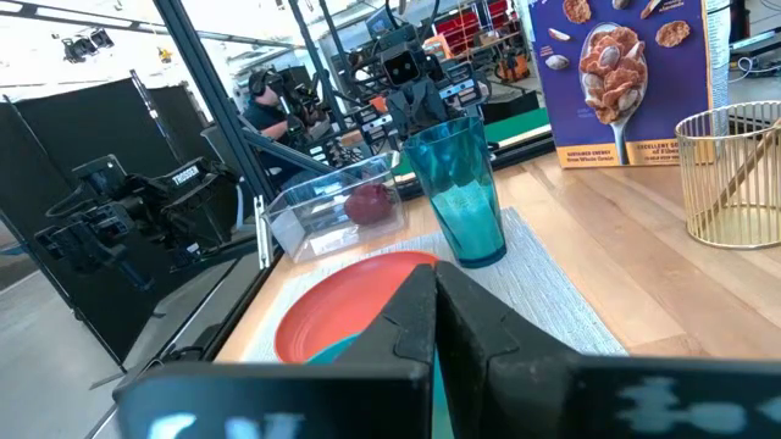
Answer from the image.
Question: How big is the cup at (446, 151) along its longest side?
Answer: About 16.7 cm, I think.

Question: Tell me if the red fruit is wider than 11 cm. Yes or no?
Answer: No

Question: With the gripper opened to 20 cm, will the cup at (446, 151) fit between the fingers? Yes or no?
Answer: Yes

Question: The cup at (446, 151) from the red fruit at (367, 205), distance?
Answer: Estimated: 26.9 cm.

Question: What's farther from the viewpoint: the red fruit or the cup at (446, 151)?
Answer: I think the red fruit.

